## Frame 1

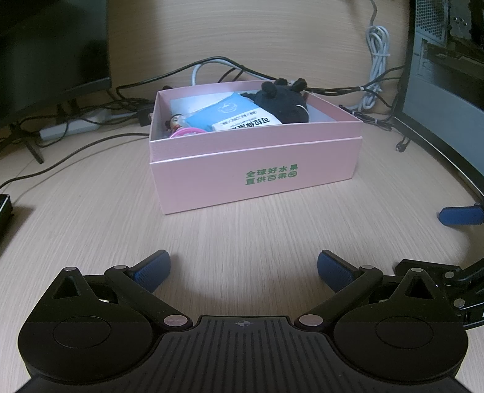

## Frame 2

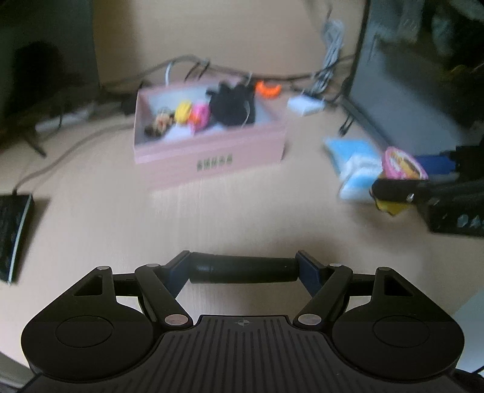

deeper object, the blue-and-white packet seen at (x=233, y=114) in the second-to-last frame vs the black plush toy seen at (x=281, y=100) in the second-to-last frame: The black plush toy
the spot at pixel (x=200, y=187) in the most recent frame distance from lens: 28.6 cm
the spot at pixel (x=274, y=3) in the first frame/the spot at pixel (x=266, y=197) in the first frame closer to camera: The spot at pixel (x=266, y=197) in the first frame
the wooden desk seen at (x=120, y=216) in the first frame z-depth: 19.0 cm
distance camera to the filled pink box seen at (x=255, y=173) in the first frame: 19.0 cm
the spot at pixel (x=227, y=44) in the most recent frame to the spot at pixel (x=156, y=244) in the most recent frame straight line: 42.4 cm
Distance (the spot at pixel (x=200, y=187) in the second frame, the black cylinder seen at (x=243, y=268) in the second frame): 17.2 cm
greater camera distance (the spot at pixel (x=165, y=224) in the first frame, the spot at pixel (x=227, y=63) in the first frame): The spot at pixel (x=227, y=63) in the first frame
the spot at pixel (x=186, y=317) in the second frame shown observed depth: 6.4 cm
